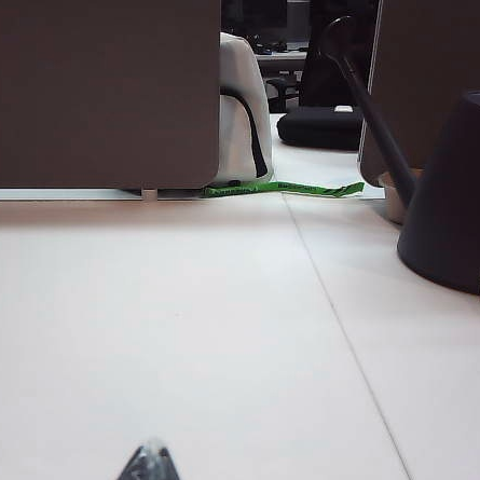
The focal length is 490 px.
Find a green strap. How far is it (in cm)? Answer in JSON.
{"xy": [272, 186], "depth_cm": 76.6}
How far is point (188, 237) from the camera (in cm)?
60.0
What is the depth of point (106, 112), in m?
0.658
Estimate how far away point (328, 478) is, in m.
0.287
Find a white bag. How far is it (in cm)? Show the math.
Pixel: (243, 124)
Opposite edges: (242, 181), (249, 46)
Size in pixels = sqrt((249 - 242)^2 + (181 - 46)^2) = 135 px
Physical size: about 19.5 cm
Depth = focal length * physical size / size in pixels = 490 * 19.5 / 135 = 70.8 cm
